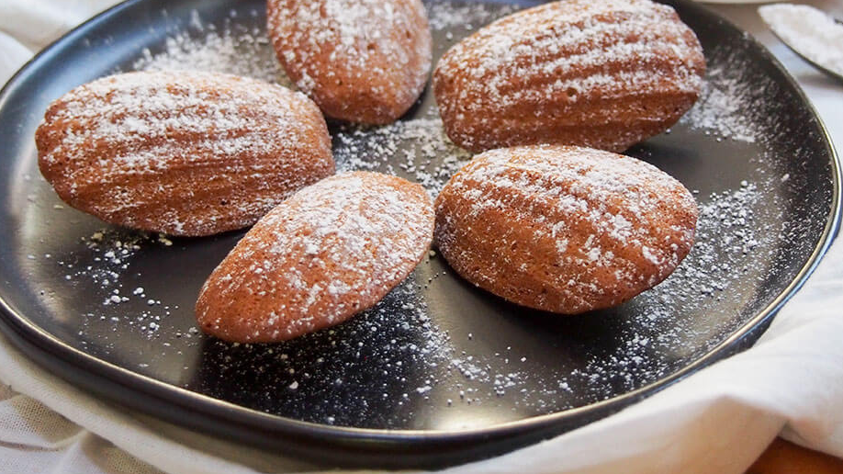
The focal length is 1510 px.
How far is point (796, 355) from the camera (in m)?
0.393
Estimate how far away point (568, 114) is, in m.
0.464
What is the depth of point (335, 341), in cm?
40.9
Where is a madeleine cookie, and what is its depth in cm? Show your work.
Location: (181, 149)
Edge pixels: (39, 151), (328, 149)
Size in pixels = sqrt((328 - 39)^2 + (151 - 149)^2) = 289 px
Real size: about 8.5 cm
Depth = focal length * real size / size in pixels = 1510 * 8.5 / 289 = 44.4 cm
